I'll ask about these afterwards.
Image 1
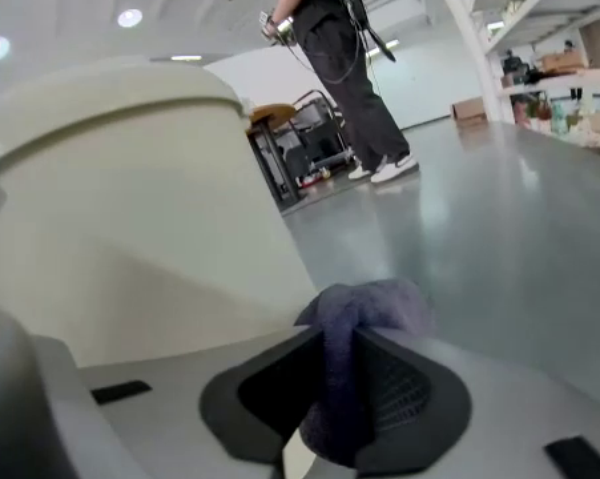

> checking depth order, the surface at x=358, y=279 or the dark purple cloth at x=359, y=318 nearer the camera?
The dark purple cloth at x=359, y=318.
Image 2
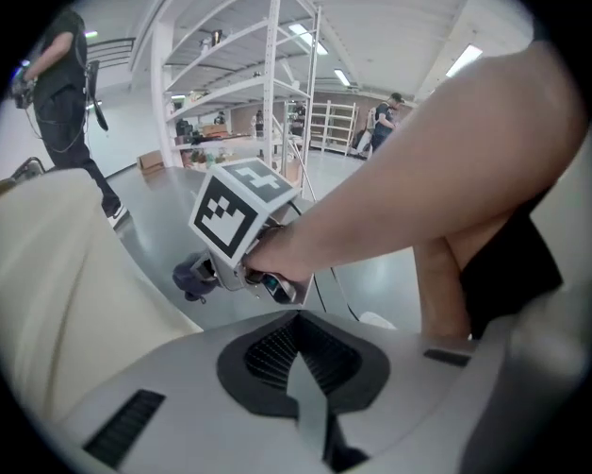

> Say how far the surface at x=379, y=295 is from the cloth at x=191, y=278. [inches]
20 inches.
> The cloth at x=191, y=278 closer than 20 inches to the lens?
Yes.
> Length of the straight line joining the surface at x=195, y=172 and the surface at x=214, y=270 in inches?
69 inches.
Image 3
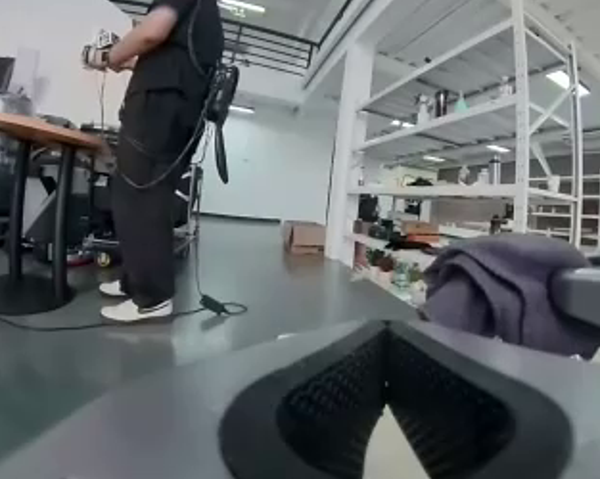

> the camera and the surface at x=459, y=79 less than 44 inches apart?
No.
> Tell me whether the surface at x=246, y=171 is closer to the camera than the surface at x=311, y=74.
No.
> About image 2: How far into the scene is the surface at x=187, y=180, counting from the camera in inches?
45 inches.
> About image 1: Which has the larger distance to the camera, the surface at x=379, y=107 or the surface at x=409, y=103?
The surface at x=409, y=103.
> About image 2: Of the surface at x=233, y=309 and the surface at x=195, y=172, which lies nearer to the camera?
The surface at x=233, y=309.
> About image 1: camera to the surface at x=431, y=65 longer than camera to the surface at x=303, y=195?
Yes.
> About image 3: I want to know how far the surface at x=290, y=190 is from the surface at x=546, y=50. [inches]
211 inches.
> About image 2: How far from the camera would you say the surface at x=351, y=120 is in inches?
162 inches.
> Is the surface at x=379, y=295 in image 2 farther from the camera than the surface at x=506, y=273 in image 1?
Yes.
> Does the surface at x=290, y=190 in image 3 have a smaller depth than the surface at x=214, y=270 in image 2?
No.
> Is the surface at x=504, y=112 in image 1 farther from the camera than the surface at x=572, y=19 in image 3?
No.
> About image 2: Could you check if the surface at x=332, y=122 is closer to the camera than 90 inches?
No.
